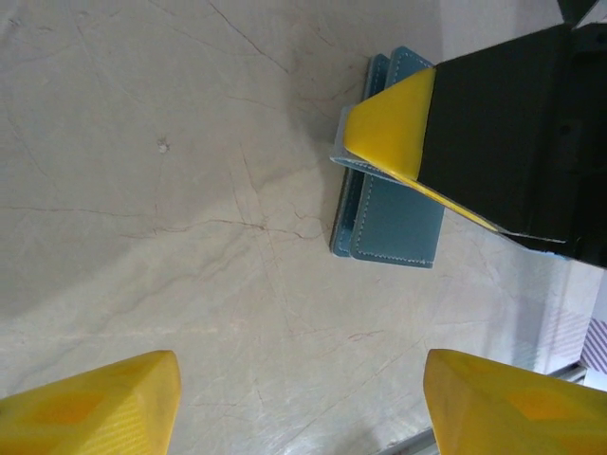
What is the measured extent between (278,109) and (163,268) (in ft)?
0.26

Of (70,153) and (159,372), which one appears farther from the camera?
(70,153)

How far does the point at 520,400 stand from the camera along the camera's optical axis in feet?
0.23

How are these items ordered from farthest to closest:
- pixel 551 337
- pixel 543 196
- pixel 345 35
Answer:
pixel 551 337, pixel 345 35, pixel 543 196

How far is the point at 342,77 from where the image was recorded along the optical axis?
0.581 ft

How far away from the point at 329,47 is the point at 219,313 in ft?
0.42

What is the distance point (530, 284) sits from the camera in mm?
396

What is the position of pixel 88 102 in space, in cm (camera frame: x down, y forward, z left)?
(-3.9, 11.5, 6.5)

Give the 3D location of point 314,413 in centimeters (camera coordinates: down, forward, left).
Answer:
(10.6, 21.3, -0.9)

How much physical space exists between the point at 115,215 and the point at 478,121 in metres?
0.12

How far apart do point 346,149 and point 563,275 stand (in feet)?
1.53

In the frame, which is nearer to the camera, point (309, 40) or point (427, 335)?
point (309, 40)

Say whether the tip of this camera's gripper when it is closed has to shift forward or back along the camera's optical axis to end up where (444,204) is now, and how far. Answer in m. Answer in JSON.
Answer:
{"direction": "forward", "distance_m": 0.032}

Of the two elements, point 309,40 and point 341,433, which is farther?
point 341,433

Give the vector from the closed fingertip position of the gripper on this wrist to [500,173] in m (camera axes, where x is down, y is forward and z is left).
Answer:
(-0.051, 0.012, -0.057)

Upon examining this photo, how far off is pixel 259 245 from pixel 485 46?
0.21m

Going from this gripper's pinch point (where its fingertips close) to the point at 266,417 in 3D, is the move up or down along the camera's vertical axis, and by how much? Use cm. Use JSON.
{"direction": "down", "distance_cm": 6.2}

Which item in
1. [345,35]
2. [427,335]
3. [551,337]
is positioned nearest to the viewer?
[345,35]

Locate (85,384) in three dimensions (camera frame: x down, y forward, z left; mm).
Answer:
(30, 72, 41)

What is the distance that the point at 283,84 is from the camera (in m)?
0.16

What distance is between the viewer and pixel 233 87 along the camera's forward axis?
0.14m

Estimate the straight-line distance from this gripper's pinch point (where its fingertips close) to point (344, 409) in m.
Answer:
0.16

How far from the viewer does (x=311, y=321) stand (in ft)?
0.65

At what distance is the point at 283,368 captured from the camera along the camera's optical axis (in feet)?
0.62

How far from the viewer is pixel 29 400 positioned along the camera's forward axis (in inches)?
2.61

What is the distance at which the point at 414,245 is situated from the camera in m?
0.21

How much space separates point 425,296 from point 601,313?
60.5cm
